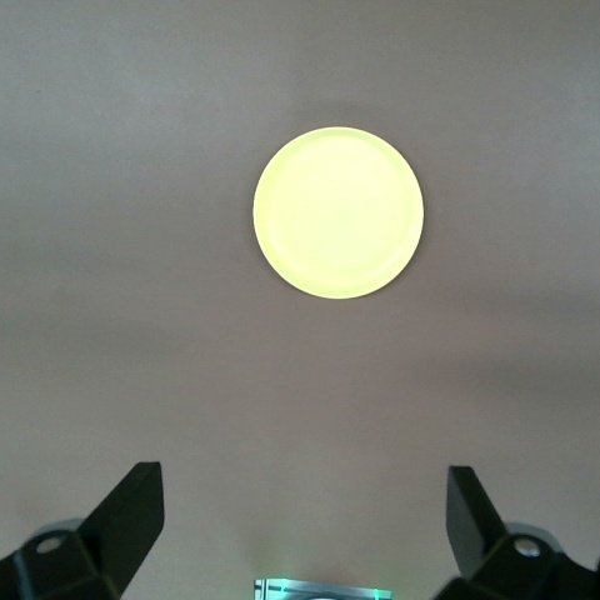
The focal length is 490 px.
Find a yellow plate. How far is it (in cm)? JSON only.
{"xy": [336, 213], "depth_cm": 54.2}
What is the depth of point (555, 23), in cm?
48.6
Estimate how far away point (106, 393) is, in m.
0.61
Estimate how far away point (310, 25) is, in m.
0.50
